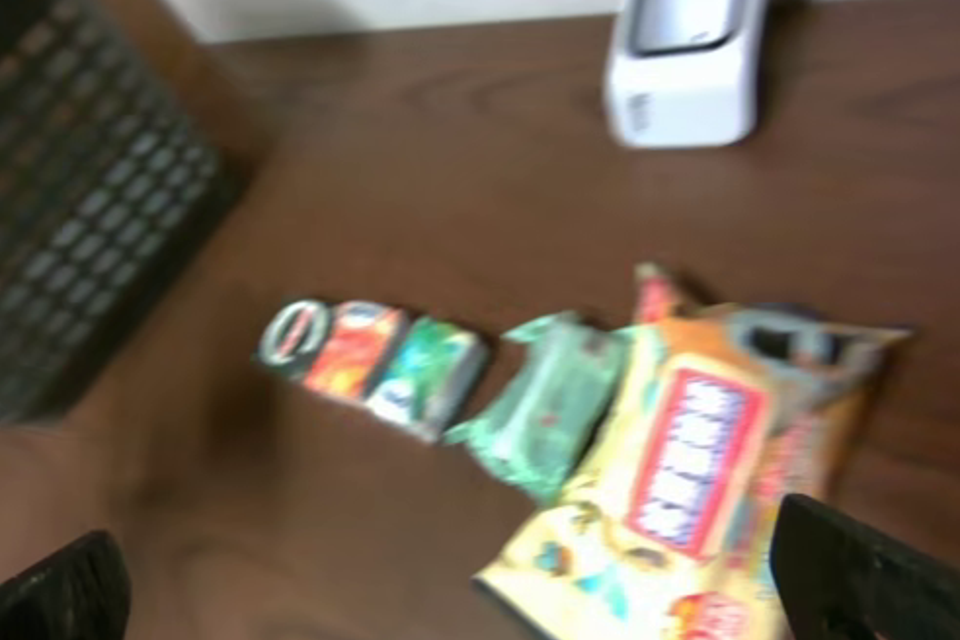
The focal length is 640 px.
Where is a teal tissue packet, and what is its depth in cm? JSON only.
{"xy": [525, 438], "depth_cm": 34.1}
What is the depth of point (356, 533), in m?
0.41
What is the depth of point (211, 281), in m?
0.62
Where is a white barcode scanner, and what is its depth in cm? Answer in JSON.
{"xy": [681, 71], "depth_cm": 39.2}
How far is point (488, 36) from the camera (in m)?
0.62
